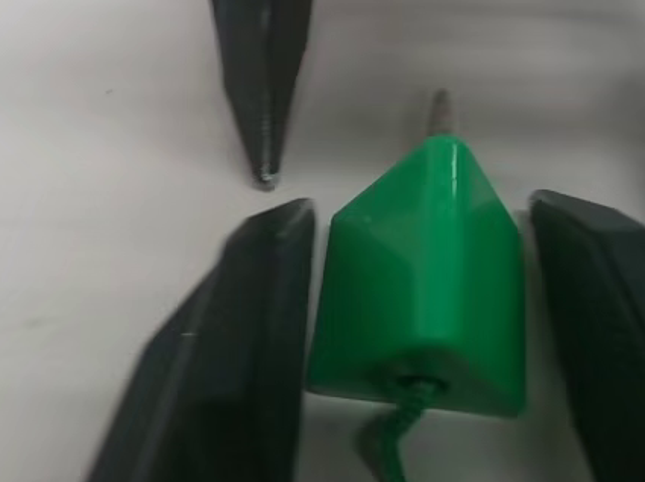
the green block at (424, 262) how wide
In mm, please.
=> 29 mm.
How far is the green block at (424, 262) from me, looking through this camera? In mm, please.
=> 75 mm.
